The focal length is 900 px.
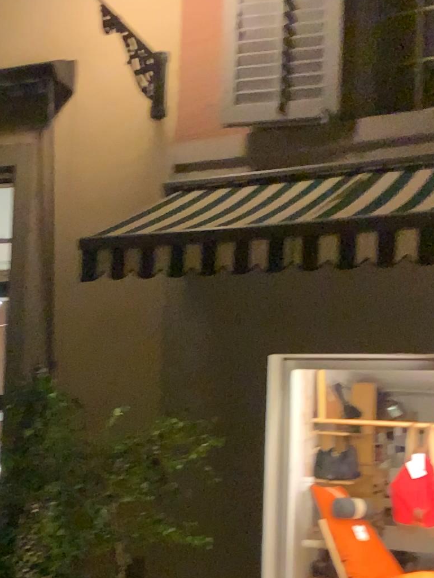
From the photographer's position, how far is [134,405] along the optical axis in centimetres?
468

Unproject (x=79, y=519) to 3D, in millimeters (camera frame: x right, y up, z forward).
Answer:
(-684, -1150, 4393)

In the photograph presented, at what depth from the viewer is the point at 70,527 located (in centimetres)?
439

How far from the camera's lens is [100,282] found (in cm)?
466

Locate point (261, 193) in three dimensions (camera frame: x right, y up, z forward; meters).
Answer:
(0.23, 0.50, 4.79)

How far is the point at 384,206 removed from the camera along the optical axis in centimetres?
431

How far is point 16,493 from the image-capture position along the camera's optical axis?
464 centimetres

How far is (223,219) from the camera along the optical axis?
4.38m

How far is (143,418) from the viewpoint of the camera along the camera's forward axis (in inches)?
184

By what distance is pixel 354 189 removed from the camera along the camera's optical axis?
15.1 ft

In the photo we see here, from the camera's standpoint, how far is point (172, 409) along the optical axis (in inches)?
183
